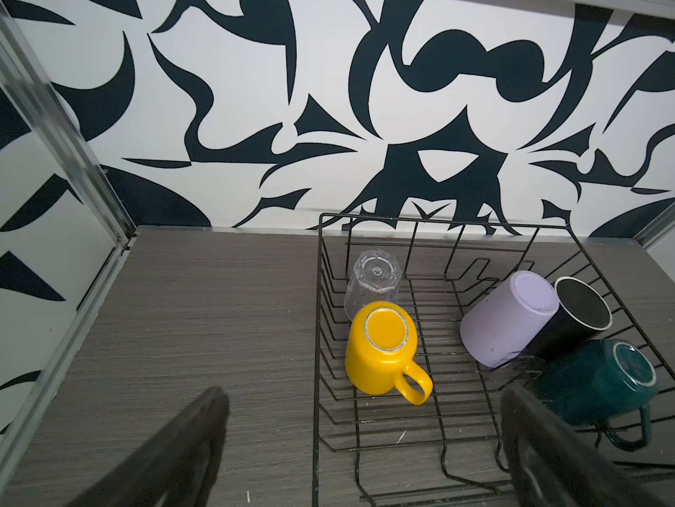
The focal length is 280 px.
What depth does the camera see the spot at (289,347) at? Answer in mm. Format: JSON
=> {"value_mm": 426}
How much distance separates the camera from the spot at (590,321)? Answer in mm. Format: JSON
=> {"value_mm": 351}
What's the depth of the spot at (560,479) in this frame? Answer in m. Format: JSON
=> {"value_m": 0.066}
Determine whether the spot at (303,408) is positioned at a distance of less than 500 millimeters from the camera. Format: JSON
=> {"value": true}
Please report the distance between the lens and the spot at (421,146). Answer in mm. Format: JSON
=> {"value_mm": 479}
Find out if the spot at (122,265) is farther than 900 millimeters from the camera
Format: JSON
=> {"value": false}
